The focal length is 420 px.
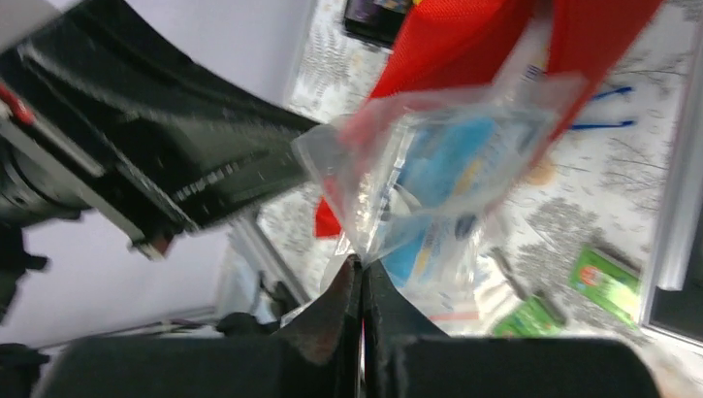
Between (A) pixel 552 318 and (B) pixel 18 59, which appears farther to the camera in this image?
(A) pixel 552 318

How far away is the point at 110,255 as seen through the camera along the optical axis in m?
0.764

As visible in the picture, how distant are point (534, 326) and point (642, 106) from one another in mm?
195

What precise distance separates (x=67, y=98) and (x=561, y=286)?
0.361 meters

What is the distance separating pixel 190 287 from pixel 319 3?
2.073 ft

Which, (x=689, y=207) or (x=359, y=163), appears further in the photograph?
(x=689, y=207)

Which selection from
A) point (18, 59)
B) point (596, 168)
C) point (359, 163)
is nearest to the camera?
point (359, 163)

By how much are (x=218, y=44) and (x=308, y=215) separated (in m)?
0.301

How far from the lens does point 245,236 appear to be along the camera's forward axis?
2.705 ft

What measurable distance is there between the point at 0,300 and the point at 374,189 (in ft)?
0.838

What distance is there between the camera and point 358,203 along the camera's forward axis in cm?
13.0

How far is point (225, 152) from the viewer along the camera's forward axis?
0.607ft

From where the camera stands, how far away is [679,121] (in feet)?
0.630

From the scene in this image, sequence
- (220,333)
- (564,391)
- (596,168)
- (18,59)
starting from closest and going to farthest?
(564,391)
(18,59)
(596,168)
(220,333)

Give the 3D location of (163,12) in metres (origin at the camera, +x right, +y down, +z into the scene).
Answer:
(-0.262, -0.261, 0.599)

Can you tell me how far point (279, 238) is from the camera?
725 mm

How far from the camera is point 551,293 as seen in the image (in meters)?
0.357

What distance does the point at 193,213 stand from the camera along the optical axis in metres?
0.196

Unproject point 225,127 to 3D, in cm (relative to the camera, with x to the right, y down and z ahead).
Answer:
(-5.1, -2.9, 17.3)

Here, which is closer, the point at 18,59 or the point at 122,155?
the point at 18,59

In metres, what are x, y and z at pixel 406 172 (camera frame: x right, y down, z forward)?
(0.016, -0.008, 0.124)

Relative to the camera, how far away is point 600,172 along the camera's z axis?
0.324 metres

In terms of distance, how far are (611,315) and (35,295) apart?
849mm
